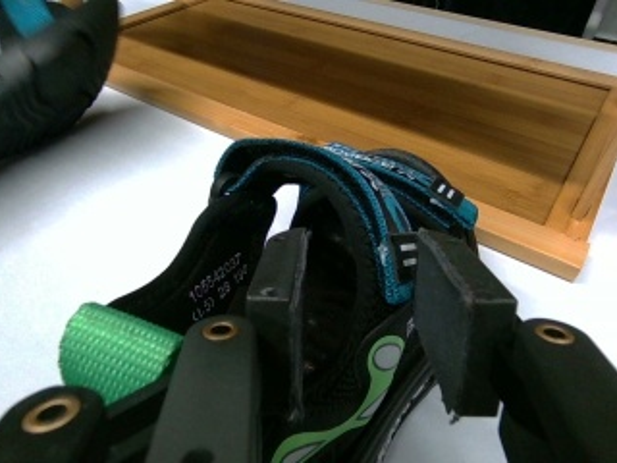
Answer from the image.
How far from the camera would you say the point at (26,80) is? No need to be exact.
Somewhere near 0.25 meters.
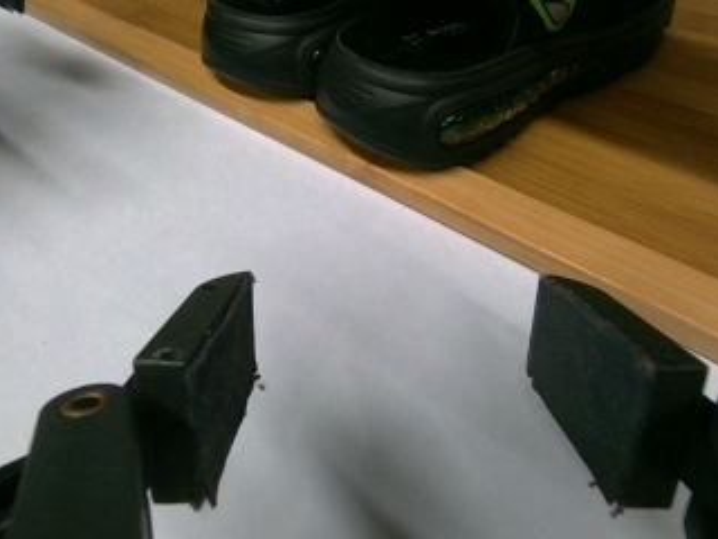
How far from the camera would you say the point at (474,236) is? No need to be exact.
Somewhere near 0.17 meters.
